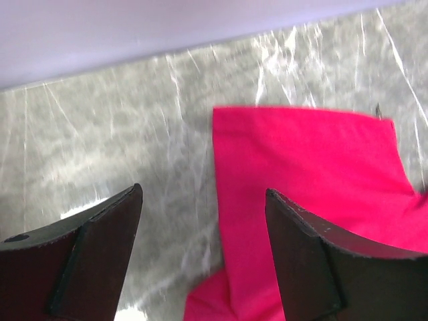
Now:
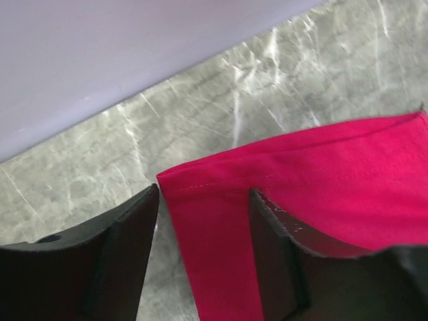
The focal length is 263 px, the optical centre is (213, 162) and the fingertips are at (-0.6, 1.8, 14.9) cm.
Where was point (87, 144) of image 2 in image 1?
[135, 81]
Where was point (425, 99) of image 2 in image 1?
[380, 102]
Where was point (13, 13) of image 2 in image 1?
out of view
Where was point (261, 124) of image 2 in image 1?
[276, 95]
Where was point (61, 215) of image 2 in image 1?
[102, 138]
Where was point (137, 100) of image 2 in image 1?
[184, 55]
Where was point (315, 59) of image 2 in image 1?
[318, 58]
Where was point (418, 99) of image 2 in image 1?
[376, 101]
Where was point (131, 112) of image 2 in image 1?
[177, 63]
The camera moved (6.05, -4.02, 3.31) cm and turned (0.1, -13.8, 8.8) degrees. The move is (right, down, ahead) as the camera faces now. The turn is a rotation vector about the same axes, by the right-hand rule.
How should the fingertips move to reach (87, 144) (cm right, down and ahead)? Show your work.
Same point in image 1: (135, 81)
Lens distortion: small
Corrected for the turn = (135, 81) rotated by (-0.1, 13.8, -8.8) degrees = (190, 93)
Shift in x = 190 - 87 = 103 px
Pixels from centre = 190 - 213 = -23 px
Depth = (focal length * move right - pixels from centre * move ahead) / shift = (263 * 6.05 - (-23) * 3.31) / 103 = (1591.15 - (-76.13)) / 103 = 1667.28 / 103 = 16.2 cm
Right of the camera = (x - centre x) * depth / focal length = (87 - 213) * 16.2 / 263 = -7.8 cm
Down from the camera = (y - centre y) * depth / focal length = (144 - 162) * 16.2 / 263 = -1.1 cm
From the fingertips = (right, down, depth) - fingertips = (-7.8, -1.1, 16.2) - (-0.6, 1.8, 14.9) = (-7.2, -2.9, 1.3) cm
Between the fingers? no
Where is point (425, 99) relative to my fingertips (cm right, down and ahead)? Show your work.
Same point in image 1: (380, 102)
Lens distortion: small
Corrected for the turn = (380, 102) rotated by (-0.1, 13.8, -8.8) degrees = (472, 54)
Shift in x = 472 - 425 = 47 px
Pixels from centre = 472 - 213 = 259 px
Depth = (focal length * move right - pixels from centre * move ahead) / shift = (263 * 6.05 - 259 * 3.31) / 47 = (1591.15 - 857.29) / 47 = 733.86 / 47 = 15.6 cm
Right of the camera: about 12.8 cm
Down from the camera: about -3.8 cm
From the fingertips = (right, down, depth) - fingertips = (12.8, -3.8, 15.6) - (-0.6, 1.8, 14.9) = (13.4, -5.6, 0.7) cm
Between the fingers? no
